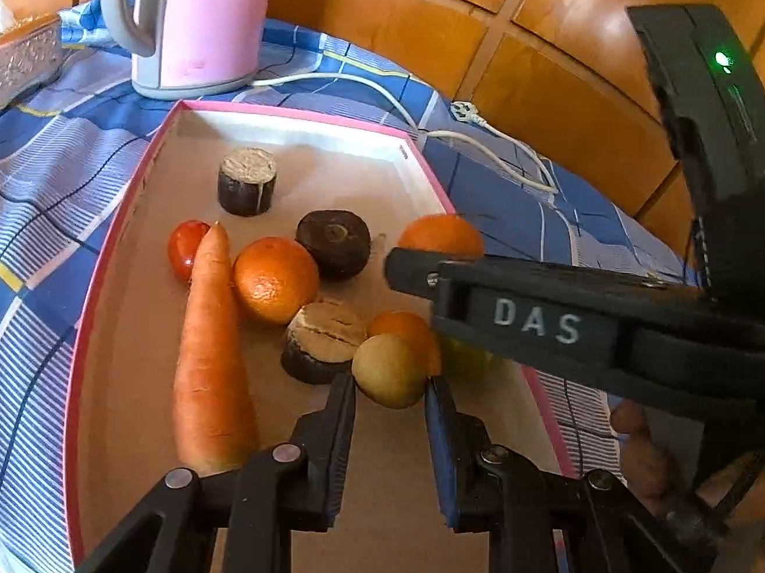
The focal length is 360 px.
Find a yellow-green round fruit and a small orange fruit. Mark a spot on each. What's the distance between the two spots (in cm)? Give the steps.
Yellow-green round fruit: at (389, 375), depth ≈ 11.1 cm
Small orange fruit: at (276, 278), depth ≈ 13.6 cm
Difference in the image plane ≈ 5.5 cm
Depth difference = 13.6 - 11.1 = 2.5 cm
Distance = sqrt(difference in the image plane^2 + depth difference^2) = sqrt(5.5^2 + 2.5^2) = 6.0 cm
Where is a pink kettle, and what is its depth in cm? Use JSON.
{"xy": [192, 36], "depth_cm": 21.9}
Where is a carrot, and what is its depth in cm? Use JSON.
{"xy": [214, 414], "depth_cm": 9.7}
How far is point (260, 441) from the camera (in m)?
0.122
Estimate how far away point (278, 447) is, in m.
0.078
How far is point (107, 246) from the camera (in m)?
0.115
